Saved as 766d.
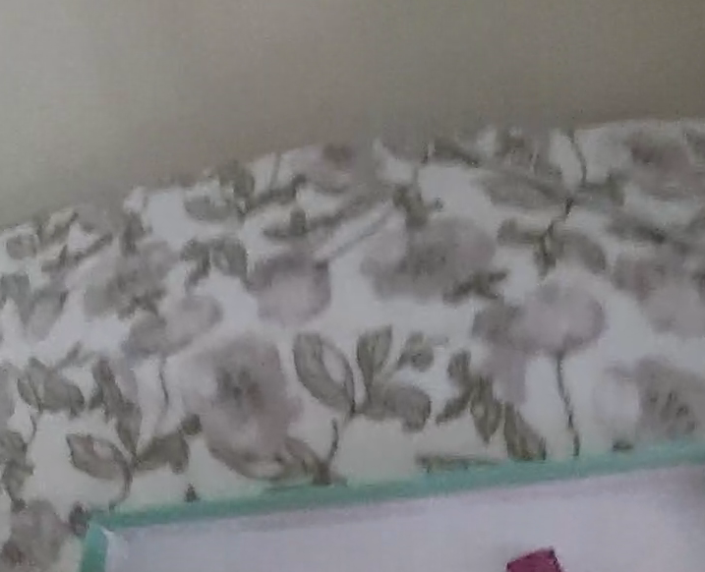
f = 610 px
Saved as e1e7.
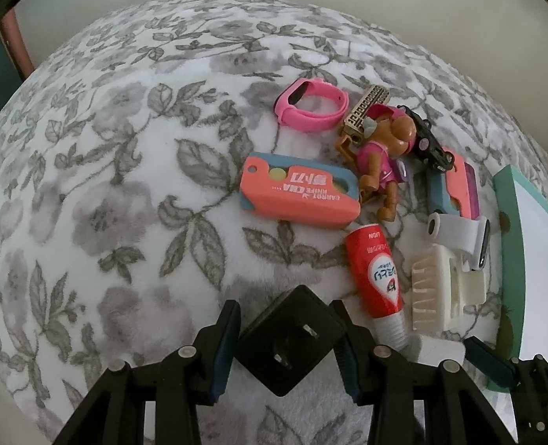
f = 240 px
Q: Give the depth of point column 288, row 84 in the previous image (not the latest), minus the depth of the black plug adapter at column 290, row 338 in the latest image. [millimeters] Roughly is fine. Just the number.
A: 368
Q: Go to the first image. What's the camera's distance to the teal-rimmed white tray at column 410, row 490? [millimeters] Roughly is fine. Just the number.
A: 231
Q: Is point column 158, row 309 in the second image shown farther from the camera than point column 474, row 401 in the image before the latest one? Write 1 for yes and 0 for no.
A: 0
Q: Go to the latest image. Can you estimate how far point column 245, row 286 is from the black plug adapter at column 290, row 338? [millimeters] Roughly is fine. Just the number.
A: 51
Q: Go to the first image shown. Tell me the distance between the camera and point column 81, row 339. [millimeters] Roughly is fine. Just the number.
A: 386
